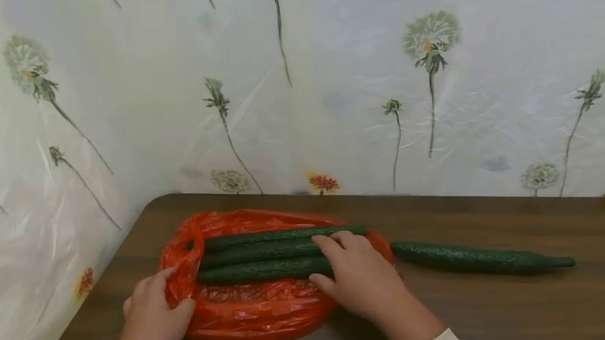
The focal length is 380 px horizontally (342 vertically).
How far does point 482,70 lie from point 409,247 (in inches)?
13.13

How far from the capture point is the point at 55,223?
537mm

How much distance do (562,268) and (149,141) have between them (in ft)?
2.395

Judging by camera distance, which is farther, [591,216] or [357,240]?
[591,216]

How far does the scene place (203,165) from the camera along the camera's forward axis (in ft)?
2.423

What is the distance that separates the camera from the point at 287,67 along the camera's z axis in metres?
0.608

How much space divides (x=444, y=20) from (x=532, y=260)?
17.16 inches

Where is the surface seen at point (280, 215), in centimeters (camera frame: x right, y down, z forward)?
(-3.8, 9.2, 70.3)

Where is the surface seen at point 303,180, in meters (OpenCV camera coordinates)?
(0.004, 0.022, 0.760)

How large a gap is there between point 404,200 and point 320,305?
318 millimetres

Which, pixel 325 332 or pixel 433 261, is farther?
pixel 433 261

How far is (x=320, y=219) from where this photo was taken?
700 mm

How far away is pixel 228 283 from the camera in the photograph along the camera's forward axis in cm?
61.5

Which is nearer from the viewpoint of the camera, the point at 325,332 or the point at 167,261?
the point at 325,332

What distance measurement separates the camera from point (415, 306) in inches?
17.58

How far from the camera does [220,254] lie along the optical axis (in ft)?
2.123

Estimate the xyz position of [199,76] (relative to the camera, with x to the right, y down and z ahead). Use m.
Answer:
(-0.160, -0.162, 0.609)

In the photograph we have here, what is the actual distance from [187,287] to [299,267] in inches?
6.70

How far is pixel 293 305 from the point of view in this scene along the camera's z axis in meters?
0.552

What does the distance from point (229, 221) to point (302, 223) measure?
0.417 feet

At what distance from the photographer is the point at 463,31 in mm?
526
